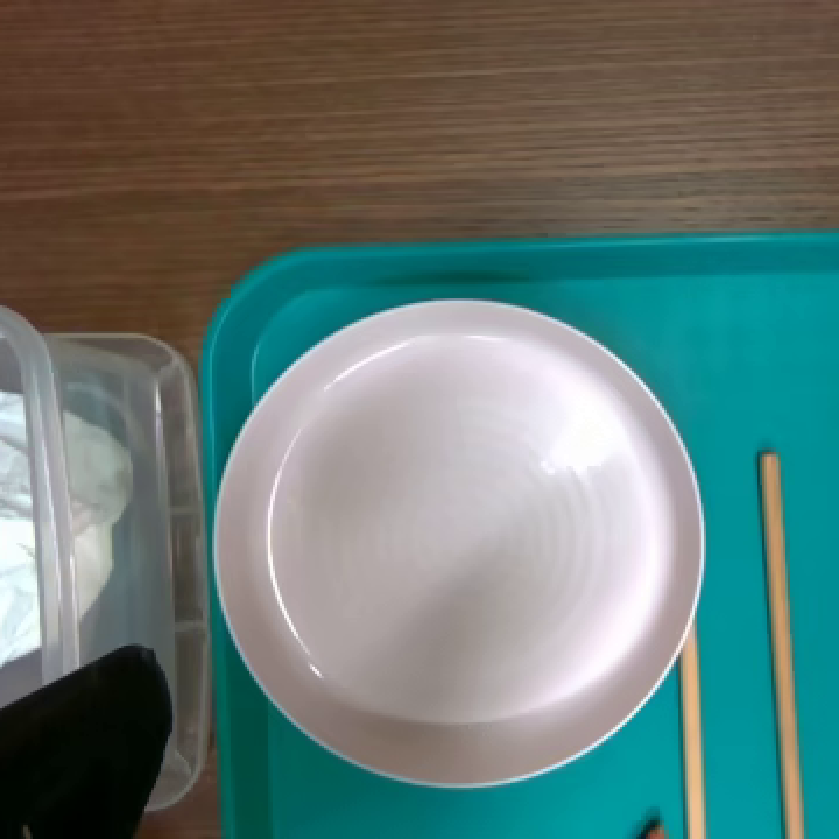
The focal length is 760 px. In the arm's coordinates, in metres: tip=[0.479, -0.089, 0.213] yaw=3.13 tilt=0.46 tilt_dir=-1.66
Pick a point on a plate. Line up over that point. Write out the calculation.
Plate: at (460, 534)
Spot straight below the gripper: (509, 504)
Offset right in the picture ≈ -0.020 m
Offset up in the picture ≈ -0.012 m
Picture right, in the arm's axes = (cos(yaw), sin(yaw)) = (cos(3.13), sin(3.13)) = (-1.000, 0.012)
Picture up, in the arm's axes = (-sin(yaw), cos(yaw)) = (-0.012, -1.000)
Move = offset right * picture right + offset up * picture up = -0.020 * (-1.000, 0.012) + (-0.012) * (-0.012, -1.000) = (0.020, 0.012) m
Target = tip + move = (0.479, -0.089) + (0.020, 0.012) = (0.499, -0.077) m
Length of the move = sqrt(0.020^2 + 0.012^2) = 0.023 m
Lined up before the move (within 0.02 m)? 0.023 >= 0.02, so no
